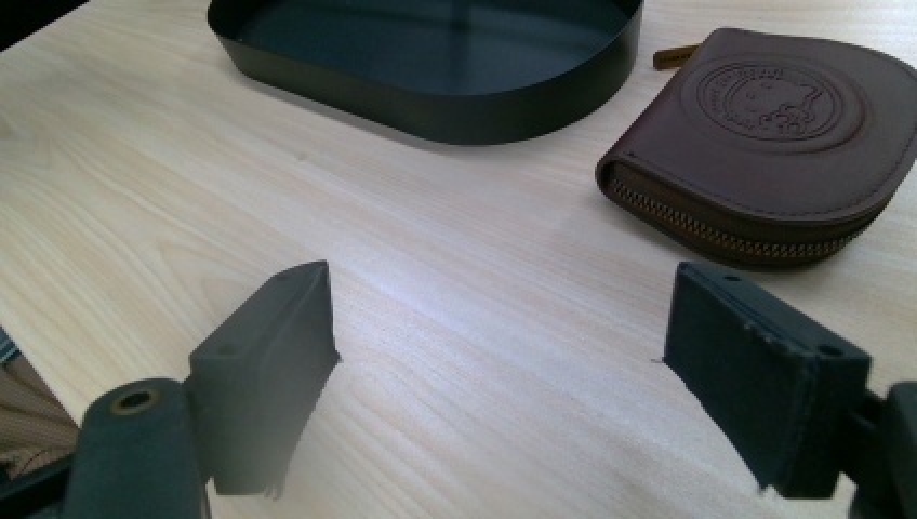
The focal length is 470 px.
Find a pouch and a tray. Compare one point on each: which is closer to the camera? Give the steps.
Pouch: pixel (764, 148), depth: about 16.2 cm
Tray: pixel (433, 65), depth: about 27.4 cm
Comparison: 16.2 < 27.4
Answer: pouch
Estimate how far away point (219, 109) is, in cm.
29.5
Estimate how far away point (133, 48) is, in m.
0.373
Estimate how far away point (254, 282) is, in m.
0.205
